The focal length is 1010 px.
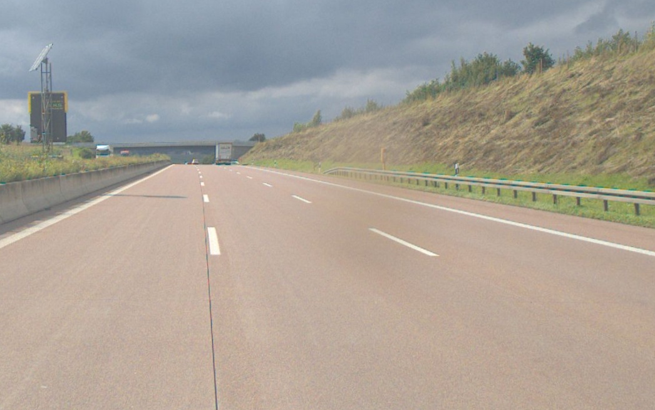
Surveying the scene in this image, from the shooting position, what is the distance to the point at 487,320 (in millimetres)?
9689

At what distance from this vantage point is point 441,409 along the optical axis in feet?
20.4

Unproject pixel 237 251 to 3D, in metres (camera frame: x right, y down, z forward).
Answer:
(-1.43, 0.70, 16.04)

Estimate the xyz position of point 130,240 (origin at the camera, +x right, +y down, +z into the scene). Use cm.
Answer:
(-348, 60, 1767)

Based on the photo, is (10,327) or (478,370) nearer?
(478,370)

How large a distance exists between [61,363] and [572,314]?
524cm

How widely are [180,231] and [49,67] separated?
831 inches

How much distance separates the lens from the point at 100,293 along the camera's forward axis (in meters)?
10.9

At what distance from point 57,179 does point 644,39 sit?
3811 centimetres

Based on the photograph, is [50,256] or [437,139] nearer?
[50,256]

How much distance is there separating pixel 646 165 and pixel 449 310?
28570 millimetres

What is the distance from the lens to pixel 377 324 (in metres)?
9.36

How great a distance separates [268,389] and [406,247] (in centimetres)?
1054

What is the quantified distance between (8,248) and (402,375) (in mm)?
10479

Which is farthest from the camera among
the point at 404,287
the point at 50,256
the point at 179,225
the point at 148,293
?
the point at 179,225

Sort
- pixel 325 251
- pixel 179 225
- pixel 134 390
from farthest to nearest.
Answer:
pixel 179 225 → pixel 325 251 → pixel 134 390

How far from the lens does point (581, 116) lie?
5189 centimetres

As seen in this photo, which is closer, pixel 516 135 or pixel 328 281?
pixel 328 281

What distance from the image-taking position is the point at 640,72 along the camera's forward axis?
52.4 metres

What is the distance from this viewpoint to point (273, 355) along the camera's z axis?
7.77 meters

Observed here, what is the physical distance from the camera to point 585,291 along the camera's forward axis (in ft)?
39.3

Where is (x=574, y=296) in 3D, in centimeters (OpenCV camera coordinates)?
(270, 95, 1143)

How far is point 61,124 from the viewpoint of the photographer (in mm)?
38757
